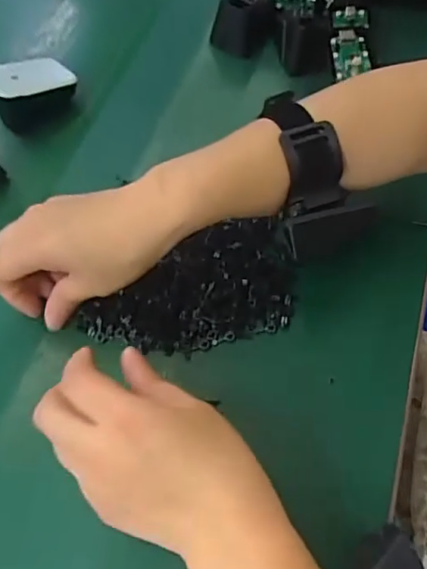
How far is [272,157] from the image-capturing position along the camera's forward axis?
0.324 metres

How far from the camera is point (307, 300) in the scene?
37.3cm

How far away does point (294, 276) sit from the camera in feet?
1.246

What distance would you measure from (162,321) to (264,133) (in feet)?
0.461

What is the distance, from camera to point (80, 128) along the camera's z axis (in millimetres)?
511

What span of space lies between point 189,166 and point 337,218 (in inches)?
3.90

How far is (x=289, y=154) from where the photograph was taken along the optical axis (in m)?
0.324

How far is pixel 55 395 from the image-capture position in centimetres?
27.4

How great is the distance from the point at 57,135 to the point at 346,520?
1.321ft

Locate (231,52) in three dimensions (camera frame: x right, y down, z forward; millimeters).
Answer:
(20, -216, 519)

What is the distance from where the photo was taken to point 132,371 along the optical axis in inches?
11.55

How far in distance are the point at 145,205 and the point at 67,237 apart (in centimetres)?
4.9

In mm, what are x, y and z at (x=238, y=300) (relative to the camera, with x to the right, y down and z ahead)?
(19, 13, 376)

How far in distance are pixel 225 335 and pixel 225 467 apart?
130 millimetres

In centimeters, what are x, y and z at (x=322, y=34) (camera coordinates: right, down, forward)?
(9.7, -21.5, 46.7)

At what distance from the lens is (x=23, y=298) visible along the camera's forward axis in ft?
1.195

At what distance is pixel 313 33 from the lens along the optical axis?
468mm
